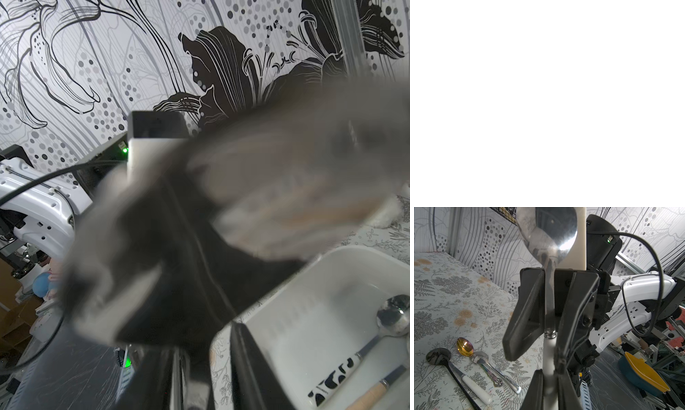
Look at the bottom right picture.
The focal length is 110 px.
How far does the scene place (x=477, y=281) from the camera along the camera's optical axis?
22.15 inches

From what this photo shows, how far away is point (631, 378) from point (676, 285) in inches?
19.71

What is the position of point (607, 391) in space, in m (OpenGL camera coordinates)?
(0.240, -0.323, -0.473)

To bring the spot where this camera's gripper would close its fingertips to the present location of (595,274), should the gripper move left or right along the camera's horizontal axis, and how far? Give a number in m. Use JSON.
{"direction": "right", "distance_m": 0.039}

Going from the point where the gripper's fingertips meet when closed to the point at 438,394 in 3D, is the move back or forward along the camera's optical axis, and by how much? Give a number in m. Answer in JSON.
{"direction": "forward", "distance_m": 0.132}

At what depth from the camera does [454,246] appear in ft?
2.019

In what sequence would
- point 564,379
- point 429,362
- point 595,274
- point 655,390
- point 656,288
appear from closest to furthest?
point 564,379, point 595,274, point 429,362, point 656,288, point 655,390

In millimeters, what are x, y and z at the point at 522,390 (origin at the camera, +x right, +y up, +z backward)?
(-76, -213, -315)

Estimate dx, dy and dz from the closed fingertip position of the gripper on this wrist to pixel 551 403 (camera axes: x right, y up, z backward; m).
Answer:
(0.002, -0.008, 0.019)

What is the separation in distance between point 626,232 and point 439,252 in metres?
0.893

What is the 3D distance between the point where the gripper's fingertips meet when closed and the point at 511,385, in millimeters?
275

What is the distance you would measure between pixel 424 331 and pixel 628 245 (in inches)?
31.62

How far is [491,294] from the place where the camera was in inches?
21.55

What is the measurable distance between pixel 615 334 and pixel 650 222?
502mm

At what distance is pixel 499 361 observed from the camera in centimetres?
33.9

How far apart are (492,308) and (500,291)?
0.142m

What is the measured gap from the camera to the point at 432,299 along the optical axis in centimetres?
36.6

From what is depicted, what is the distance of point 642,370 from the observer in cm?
67.6

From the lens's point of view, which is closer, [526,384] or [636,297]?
[636,297]

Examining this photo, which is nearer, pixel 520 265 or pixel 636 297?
pixel 636 297

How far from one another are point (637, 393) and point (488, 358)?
728mm

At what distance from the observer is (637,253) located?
0.547m

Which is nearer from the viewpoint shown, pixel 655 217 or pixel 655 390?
pixel 655 217

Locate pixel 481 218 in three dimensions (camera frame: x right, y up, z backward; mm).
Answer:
(-336, 414, -566)

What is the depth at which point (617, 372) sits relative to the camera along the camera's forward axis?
619 millimetres

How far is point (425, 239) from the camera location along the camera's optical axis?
1.626 ft

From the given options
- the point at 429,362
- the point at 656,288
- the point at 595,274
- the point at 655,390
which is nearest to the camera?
the point at 595,274
